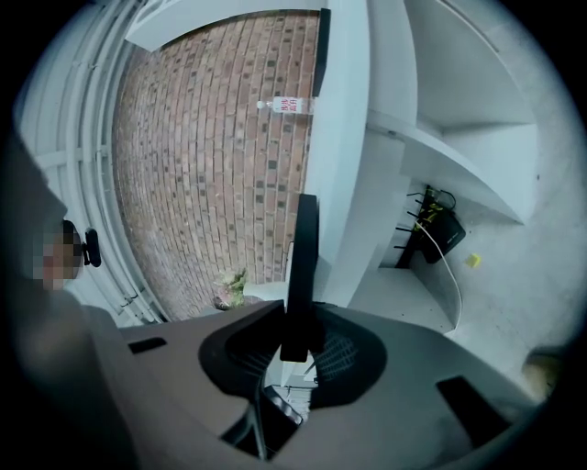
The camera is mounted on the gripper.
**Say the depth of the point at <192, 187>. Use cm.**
roughly 69.8 centimeters

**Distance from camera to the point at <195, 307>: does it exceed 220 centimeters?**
no

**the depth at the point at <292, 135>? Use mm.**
roughly 572 millimeters

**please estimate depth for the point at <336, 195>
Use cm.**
roughly 6.7 centimeters

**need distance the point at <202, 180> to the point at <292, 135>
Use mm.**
roughly 549 millimeters

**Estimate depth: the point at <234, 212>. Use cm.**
roughly 74.7 centimeters

